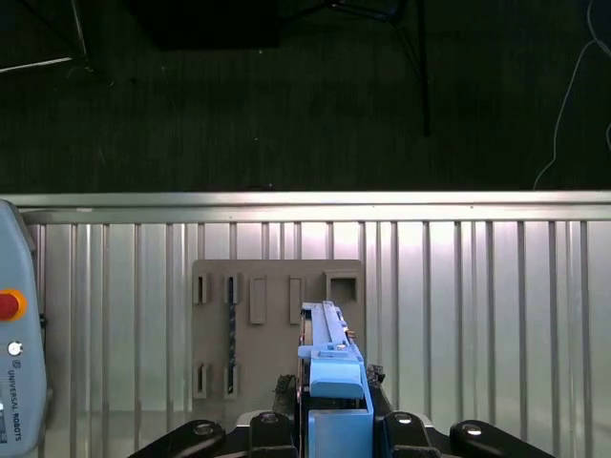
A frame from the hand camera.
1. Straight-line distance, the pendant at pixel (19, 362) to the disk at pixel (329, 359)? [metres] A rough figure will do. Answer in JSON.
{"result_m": 0.44}
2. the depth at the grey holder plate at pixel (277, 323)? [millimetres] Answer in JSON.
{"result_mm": 452}
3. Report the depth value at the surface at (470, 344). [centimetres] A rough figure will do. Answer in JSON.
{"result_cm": 46}
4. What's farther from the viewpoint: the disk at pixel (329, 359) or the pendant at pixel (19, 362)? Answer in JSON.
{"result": "pendant"}
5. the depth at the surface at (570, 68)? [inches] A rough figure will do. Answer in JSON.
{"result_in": 51}
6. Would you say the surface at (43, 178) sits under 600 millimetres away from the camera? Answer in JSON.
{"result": false}
